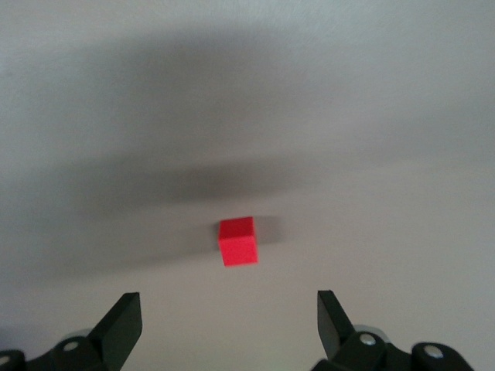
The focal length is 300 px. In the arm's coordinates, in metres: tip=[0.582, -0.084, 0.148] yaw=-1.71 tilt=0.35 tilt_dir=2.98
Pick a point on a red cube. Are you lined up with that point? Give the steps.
Red cube: pixel (236, 235)
Going straight down, the gripper lands at: (237, 178)
Gap right in the image ≈ -0.002 m
Gap up in the image ≈ -0.051 m
Image right, in the arm's axes = (cos(yaw), sin(yaw)) = (cos(-1.71), sin(-1.71)) = (-0.139, -0.990)
Image up, in the arm's axes = (-sin(yaw), cos(yaw)) = (0.990, -0.139)
Move = gap right × image right + gap up × image up = -0.002 × (-0.139, -0.990) + (-0.051) × (0.990, -0.139) = (-0.050, 0.009) m
Goal = tip + move = (0.582, -0.084) + (-0.050, 0.009) = (0.532, -0.075) m
Distance to move = √((-0.050)² + 0.009²) = 0.051 m
Lined up (within 0.02 m)? 0.051 ≥ 0.02, so no
